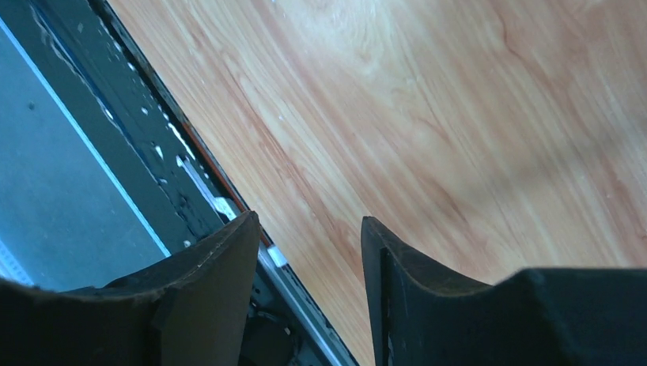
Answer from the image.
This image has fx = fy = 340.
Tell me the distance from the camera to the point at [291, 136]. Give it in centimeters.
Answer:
28.7
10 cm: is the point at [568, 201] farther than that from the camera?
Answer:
Yes
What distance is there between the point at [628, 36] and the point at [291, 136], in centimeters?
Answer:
22.4
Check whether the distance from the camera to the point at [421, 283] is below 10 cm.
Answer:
Yes
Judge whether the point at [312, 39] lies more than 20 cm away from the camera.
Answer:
Yes
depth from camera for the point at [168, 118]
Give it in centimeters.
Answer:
33.5
